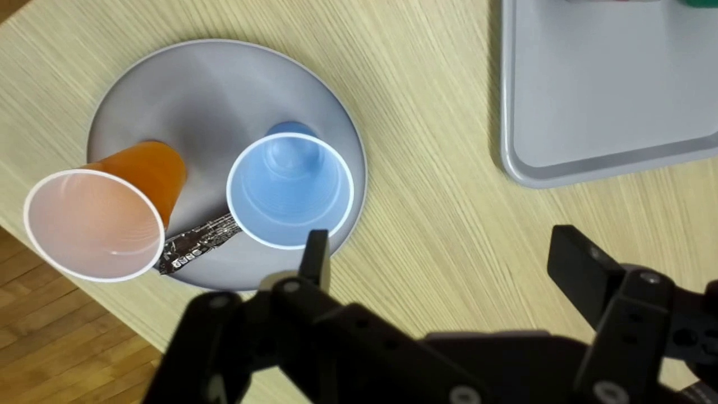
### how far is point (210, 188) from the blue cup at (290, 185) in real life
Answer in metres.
about 0.085 m

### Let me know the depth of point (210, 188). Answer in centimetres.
about 41.5 cm

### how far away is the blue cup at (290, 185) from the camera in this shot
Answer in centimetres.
about 40.2 cm

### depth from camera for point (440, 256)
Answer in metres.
about 0.492 m

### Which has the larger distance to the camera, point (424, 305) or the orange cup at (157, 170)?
point (424, 305)

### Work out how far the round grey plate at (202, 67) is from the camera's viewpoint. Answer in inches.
about 14.4 in

